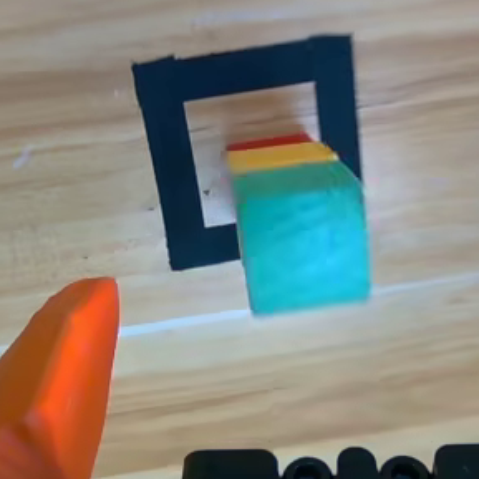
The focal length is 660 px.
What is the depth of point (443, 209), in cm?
33.6
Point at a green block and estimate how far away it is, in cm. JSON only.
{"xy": [300, 214], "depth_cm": 20.5}
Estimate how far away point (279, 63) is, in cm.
30.3
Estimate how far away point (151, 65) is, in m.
0.30
